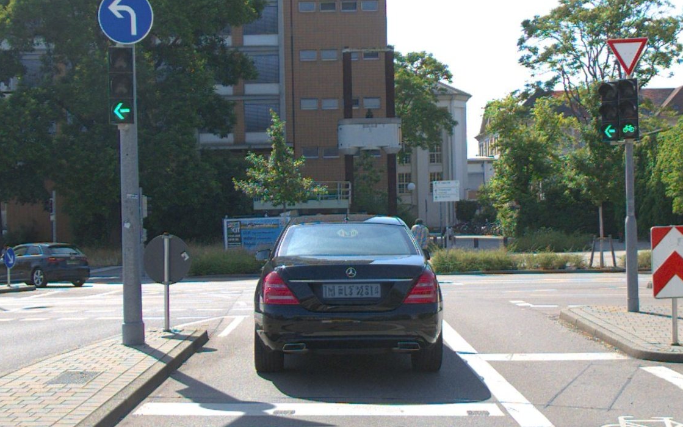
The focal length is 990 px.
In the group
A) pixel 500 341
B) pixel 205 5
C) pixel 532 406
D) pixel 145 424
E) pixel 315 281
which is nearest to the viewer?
pixel 145 424

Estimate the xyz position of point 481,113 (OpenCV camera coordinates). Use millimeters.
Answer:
(10820, -7352, 76193)

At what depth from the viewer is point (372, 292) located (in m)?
8.73

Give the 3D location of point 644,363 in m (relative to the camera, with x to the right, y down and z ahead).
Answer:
(3.17, 1.49, 10.23)

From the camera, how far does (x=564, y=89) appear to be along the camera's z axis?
68887 mm

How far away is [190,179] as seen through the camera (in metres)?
50.5

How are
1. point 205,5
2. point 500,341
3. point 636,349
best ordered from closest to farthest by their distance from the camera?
point 636,349 → point 500,341 → point 205,5

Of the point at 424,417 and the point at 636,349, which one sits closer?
the point at 424,417

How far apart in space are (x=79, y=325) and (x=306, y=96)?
62635 mm

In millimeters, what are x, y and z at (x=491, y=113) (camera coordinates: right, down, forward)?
(11667, -7416, 76569)

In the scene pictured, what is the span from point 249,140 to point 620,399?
6968cm

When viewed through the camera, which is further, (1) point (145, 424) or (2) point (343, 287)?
(2) point (343, 287)

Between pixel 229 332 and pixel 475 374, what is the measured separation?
4.82 meters

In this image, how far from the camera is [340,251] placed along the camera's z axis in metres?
9.09

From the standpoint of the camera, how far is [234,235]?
160 feet

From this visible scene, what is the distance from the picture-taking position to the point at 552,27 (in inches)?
2696

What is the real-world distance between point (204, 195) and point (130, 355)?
4772 cm

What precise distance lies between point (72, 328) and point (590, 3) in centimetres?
5787

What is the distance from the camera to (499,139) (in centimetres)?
7621

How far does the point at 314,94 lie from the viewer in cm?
7681

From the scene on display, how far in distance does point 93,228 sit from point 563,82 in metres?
33.2

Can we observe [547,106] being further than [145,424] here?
Yes

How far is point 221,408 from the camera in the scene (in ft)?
25.8
